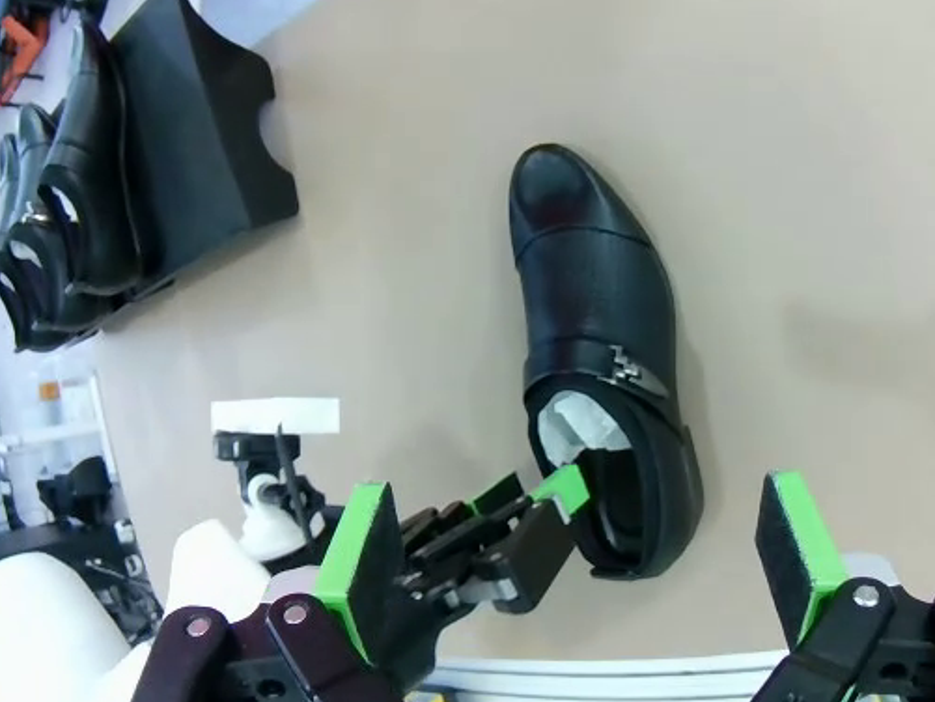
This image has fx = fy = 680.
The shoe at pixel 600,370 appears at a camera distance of 361mm.
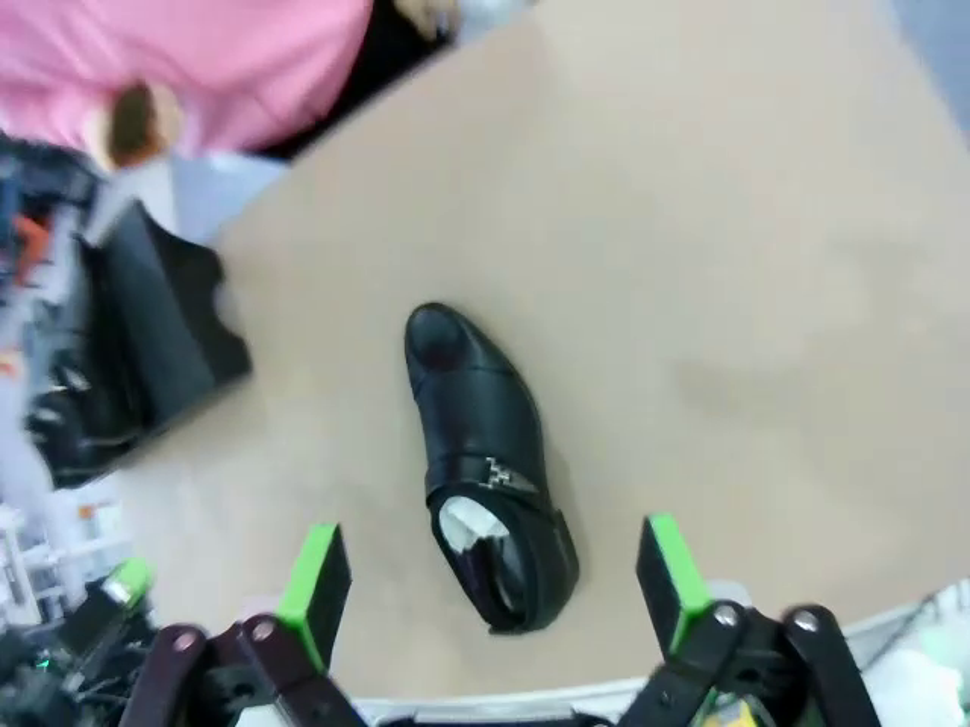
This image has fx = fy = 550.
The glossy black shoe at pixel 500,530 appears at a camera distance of 376mm.
